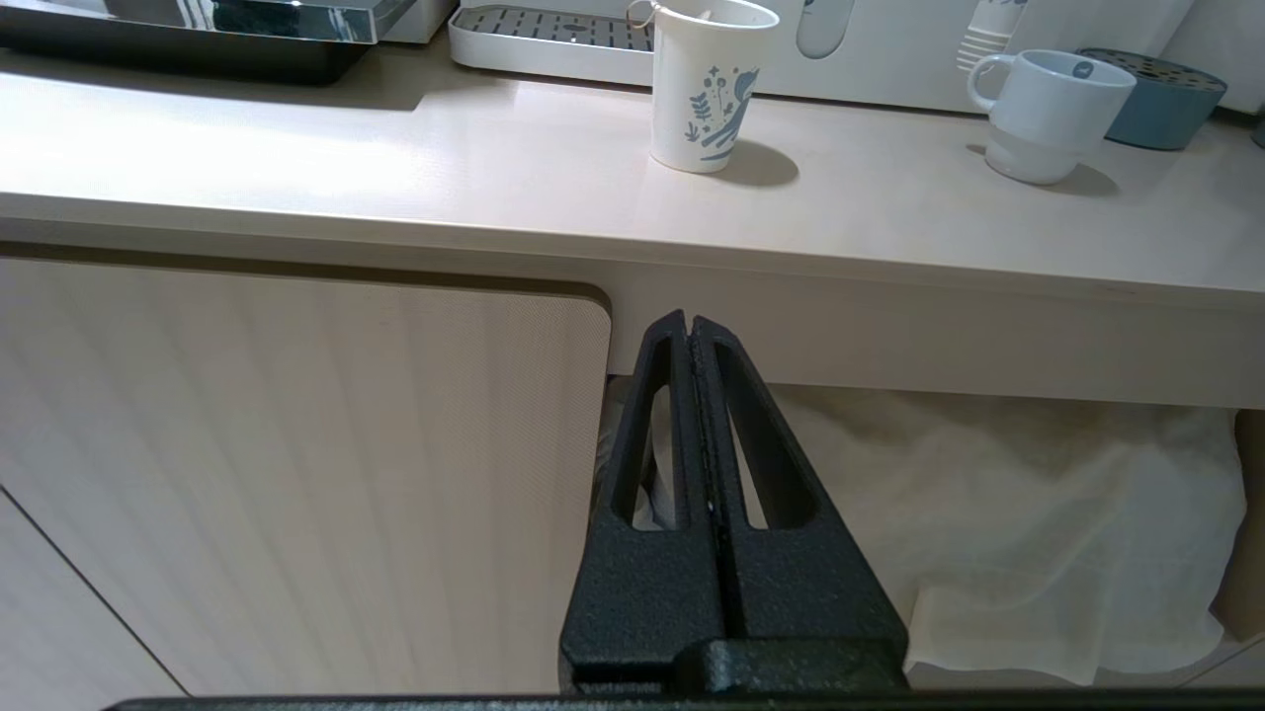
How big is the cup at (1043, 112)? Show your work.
Actual span ≈ 9.7 cm
Endpoints: (1026, 181), (1059, 51)
Span in the image = sqrt((1059 - 1026)^2 + (181 - 51)^2) = 134 px
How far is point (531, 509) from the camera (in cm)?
48.9
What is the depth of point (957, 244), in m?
0.386
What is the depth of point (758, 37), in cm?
35.9
